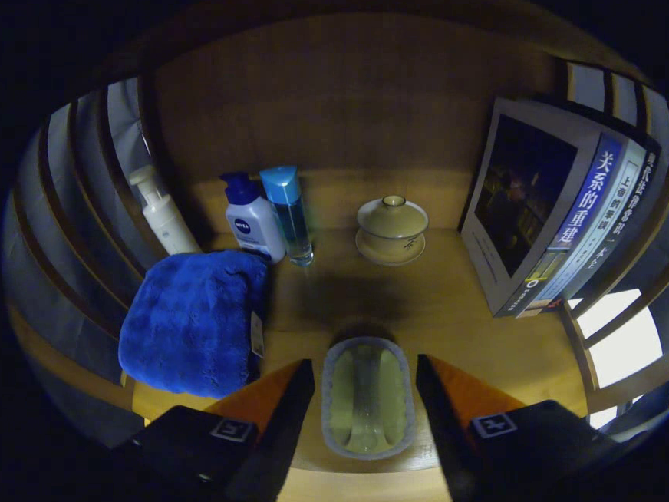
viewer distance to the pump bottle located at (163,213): 0.25 metres
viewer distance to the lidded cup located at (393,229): 0.25 metres
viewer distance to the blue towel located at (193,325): 0.19 metres
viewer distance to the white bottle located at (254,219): 0.26 metres
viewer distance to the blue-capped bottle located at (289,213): 0.25 metres
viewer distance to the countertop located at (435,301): 0.25 metres
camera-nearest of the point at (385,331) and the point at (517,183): the point at (517,183)
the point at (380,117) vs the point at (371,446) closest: the point at (371,446)
